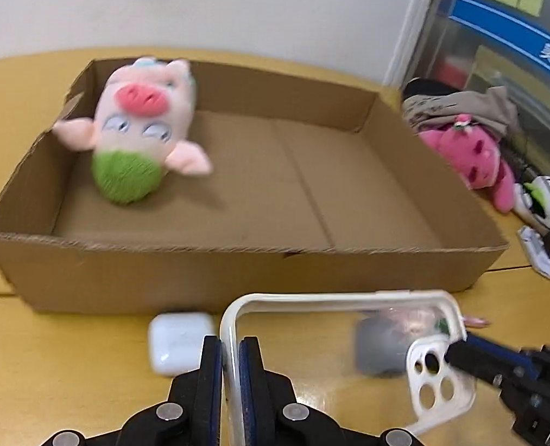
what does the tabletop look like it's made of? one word wood
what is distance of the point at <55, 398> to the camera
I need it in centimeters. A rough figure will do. approximately 15 centimeters
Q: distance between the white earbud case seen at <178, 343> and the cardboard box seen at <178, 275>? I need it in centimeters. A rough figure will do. approximately 4 centimeters
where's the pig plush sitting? in the cardboard box
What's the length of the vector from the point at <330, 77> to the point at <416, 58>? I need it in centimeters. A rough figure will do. approximately 38 centimeters
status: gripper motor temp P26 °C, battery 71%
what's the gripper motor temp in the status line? P26 °C
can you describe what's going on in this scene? a shallow cardboard box sits on a yellowish table with a pink pig toy upside down in its far left corner. in front of it, black gripper fingers are by a clear phone case with a pale frame, and there's a small white case nearby. some cloth, a bright pink plush and other clutter are off to the right.
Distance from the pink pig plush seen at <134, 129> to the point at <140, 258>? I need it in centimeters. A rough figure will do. approximately 13 centimeters
